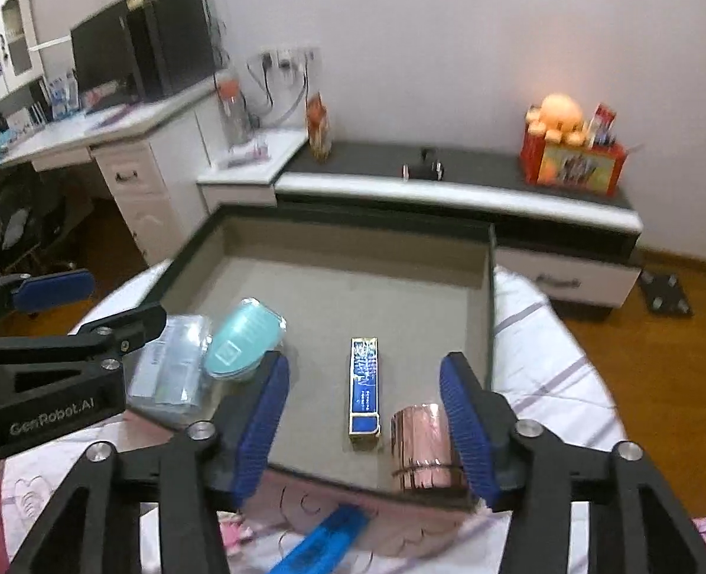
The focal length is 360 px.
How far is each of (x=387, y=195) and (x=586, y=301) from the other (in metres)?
0.774

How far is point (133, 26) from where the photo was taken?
790 millimetres

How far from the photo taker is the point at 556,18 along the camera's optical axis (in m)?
0.782

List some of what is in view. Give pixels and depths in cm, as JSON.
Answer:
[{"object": "blue box", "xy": [364, 386], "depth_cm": 24.9}]

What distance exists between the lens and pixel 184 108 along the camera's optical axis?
1.012 meters

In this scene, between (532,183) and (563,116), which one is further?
(532,183)

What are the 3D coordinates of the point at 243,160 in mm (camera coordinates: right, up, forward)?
(-385, 435, 1174)

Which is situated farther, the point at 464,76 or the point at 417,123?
the point at 417,123

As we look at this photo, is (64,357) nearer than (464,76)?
Yes

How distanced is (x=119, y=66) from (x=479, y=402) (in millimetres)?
1695

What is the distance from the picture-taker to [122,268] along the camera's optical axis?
154.3 centimetres

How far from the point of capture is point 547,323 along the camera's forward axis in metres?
0.290

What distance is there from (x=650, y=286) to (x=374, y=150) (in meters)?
1.272

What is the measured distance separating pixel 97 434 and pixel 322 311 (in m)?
0.239

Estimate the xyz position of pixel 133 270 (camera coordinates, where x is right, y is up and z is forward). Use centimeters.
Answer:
(-105.4, 6.8, 152.6)

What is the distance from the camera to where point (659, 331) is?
1013 millimetres

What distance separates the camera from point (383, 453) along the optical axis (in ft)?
0.753

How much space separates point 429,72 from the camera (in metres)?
1.055
